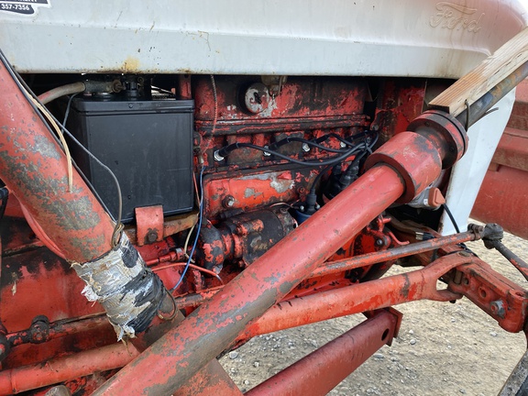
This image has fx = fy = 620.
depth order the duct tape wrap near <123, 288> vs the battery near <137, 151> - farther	battery
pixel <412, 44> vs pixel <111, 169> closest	pixel <111, 169>
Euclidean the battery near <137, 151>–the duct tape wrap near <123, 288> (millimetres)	315
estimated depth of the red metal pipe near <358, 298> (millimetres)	1239
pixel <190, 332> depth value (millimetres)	872
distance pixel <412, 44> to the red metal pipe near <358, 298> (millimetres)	531
